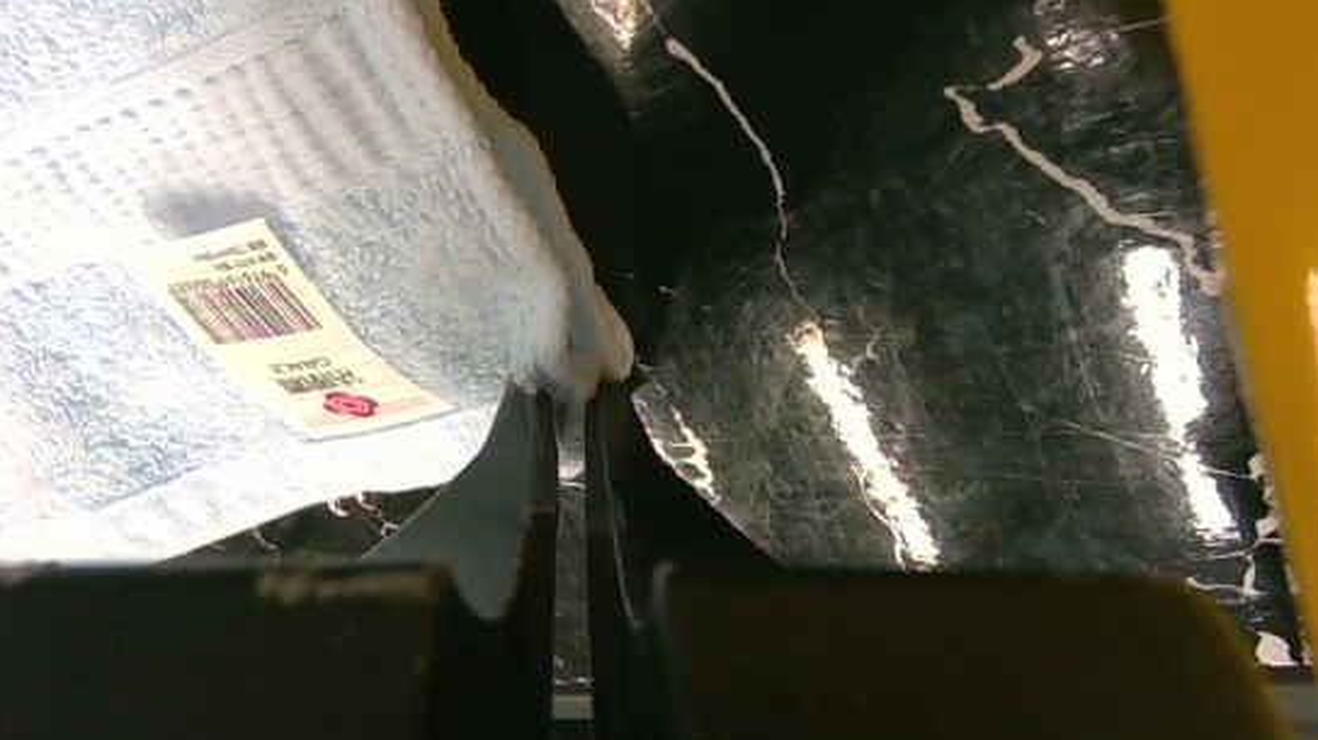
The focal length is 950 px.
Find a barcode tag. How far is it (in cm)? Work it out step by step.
Location: (226, 285)
Edges: (185, 238), (377, 427)
Span in pixels = √((377 - 185)² + (427 - 238)²) = 269 px
True span ≈ 4.5 cm
Distance = focal length · true span / span in pixels = 950 · 4.5 / 269 = 15.9 cm
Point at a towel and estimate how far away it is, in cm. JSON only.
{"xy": [120, 13], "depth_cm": 12.2}
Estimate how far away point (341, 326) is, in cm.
14.9
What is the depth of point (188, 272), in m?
0.15
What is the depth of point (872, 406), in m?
0.14
